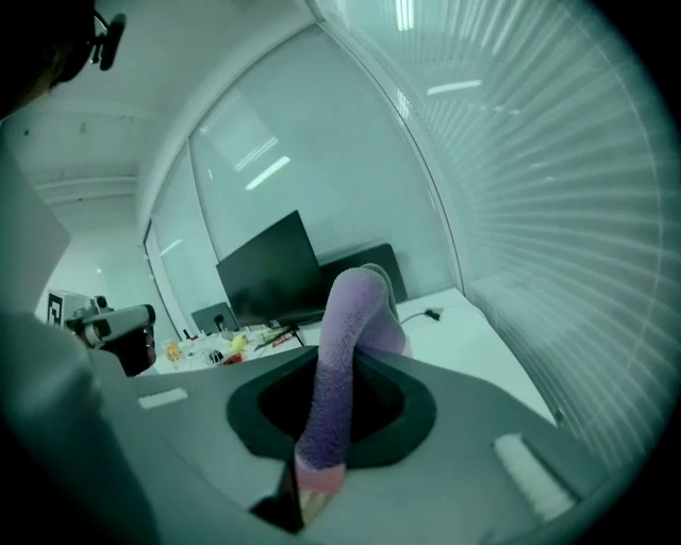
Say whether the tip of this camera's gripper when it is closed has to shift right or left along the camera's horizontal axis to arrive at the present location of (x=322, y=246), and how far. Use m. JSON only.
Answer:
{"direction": "left", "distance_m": 0.066}

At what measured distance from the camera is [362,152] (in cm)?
57.2

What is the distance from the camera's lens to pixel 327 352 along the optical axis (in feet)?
0.302

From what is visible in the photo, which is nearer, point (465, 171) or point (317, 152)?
point (465, 171)

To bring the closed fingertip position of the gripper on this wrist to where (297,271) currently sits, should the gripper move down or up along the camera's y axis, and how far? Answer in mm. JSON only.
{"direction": "up", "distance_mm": 42}

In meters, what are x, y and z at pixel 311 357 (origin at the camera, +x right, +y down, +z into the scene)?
(-0.016, 0.052, 0.088)

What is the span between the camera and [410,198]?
0.569m

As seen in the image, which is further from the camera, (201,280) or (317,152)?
(201,280)

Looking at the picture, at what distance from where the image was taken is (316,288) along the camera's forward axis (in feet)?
1.876

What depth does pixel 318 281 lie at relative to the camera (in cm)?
56.2

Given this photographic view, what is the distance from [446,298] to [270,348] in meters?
0.794

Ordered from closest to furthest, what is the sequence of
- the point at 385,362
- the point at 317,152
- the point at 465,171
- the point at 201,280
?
the point at 385,362, the point at 465,171, the point at 317,152, the point at 201,280

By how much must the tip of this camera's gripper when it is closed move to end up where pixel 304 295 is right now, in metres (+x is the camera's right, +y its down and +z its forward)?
(-0.121, 0.046, 0.492)

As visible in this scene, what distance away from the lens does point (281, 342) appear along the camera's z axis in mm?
717

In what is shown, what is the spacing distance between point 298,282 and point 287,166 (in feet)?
1.819

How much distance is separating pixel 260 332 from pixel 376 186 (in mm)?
1030

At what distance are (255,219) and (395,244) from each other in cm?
72.6

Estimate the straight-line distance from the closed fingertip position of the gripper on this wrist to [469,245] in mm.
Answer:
611

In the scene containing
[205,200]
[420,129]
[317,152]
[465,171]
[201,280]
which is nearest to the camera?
[465,171]

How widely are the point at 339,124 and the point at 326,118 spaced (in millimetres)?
77

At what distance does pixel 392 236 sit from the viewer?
2.071 ft

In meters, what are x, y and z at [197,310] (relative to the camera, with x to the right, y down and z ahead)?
(-1.459, 0.426, 1.328)

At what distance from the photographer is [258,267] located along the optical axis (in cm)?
65.8

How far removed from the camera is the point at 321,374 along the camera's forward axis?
87mm

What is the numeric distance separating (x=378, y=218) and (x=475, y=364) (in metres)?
0.569

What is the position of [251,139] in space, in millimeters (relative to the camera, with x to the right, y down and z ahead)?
(-483, -716, 690)
